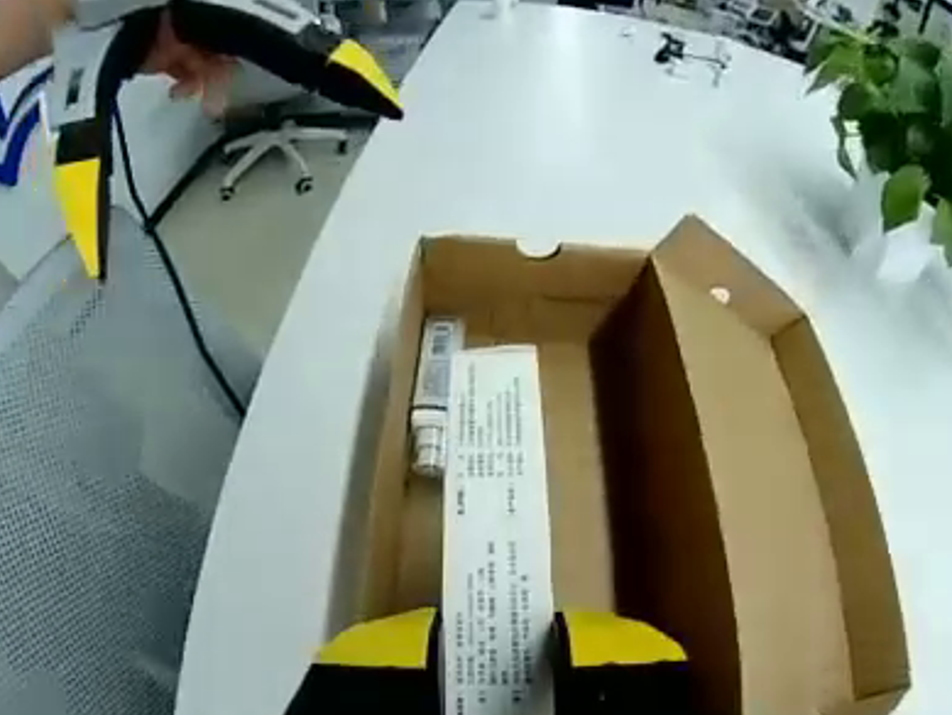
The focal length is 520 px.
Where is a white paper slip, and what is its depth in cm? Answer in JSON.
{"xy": [493, 488], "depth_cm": 13.6}
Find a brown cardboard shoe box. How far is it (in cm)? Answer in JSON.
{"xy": [718, 520], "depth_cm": 21.5}
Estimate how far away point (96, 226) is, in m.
0.135
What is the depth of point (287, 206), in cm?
174.6
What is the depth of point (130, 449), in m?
0.253
